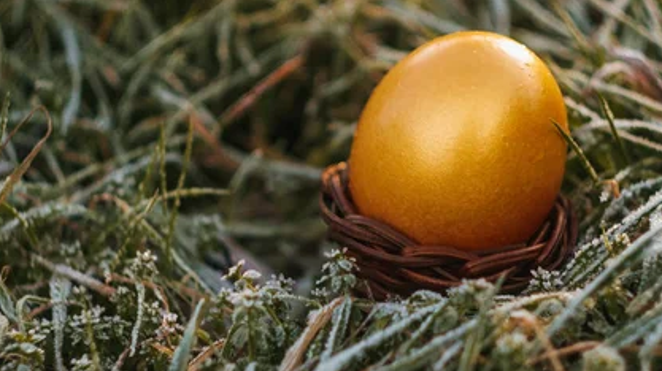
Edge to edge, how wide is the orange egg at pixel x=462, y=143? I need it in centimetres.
approximately 4.4 centimetres
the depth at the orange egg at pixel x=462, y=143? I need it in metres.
approximately 0.234 metres
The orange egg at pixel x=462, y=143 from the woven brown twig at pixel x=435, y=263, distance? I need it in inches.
approximately 1.0 inches
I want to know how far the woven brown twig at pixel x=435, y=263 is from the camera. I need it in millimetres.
approximately 238 millimetres
